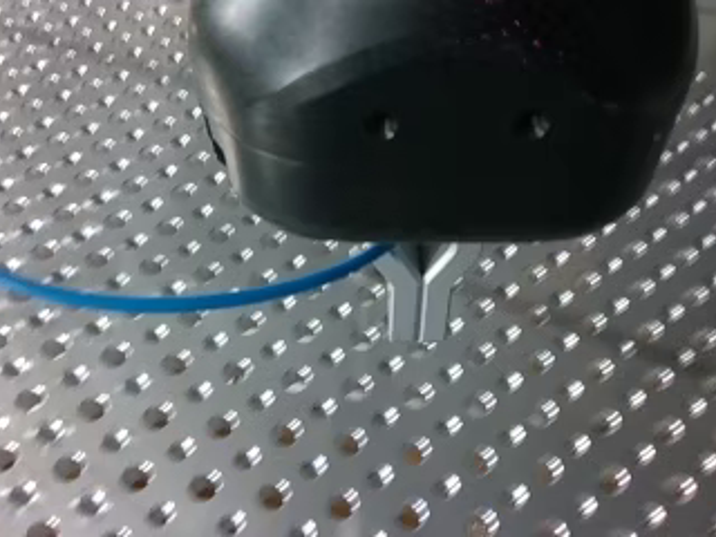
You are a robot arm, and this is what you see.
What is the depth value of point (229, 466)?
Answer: 7.9 inches
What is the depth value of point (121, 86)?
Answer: 12.5 inches
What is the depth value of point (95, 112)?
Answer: 12.0 inches
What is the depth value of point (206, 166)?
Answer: 11.3 inches
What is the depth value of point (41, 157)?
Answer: 11.2 inches
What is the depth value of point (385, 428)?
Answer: 8.3 inches
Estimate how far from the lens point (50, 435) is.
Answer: 8.1 inches
